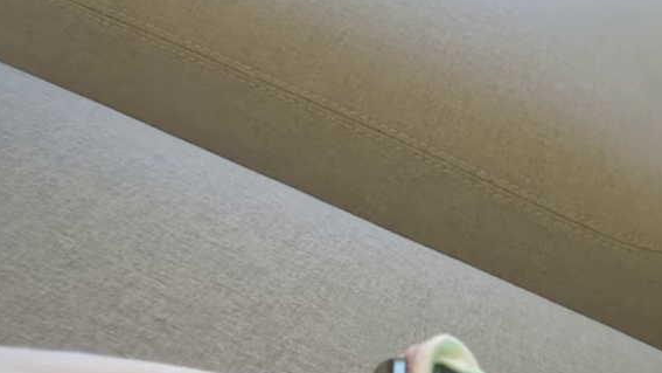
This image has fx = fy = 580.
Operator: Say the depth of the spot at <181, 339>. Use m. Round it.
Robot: 0.18
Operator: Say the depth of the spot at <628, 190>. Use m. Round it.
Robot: 0.38
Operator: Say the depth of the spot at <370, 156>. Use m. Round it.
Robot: 0.41
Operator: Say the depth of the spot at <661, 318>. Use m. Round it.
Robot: 0.39
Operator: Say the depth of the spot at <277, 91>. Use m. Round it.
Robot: 0.41
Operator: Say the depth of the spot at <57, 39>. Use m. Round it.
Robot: 0.44
